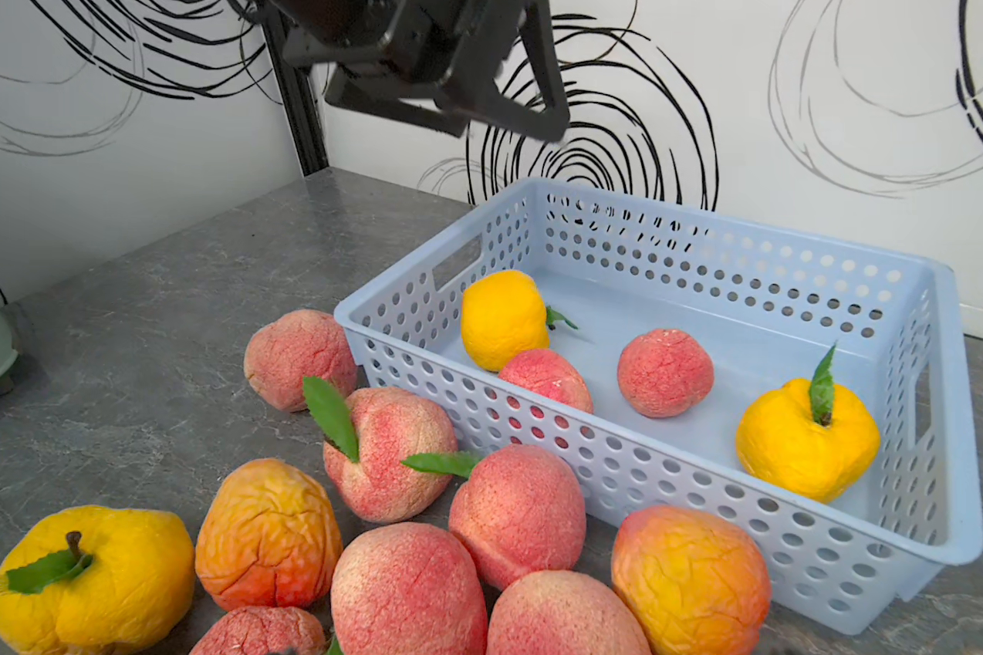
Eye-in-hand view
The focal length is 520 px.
The light blue basket at pixel [633, 264] width?
(A) 731 mm
(B) 163 mm
(C) 345 mm
(D) 77 mm
(C)
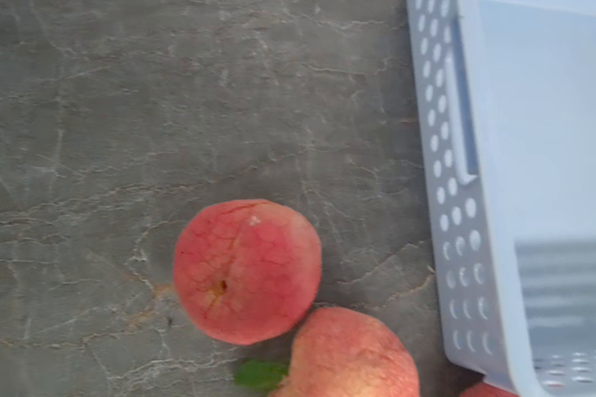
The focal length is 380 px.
The red peach at pixel [248, 248] width?
(A) 29 mm
(B) 63 mm
(B)
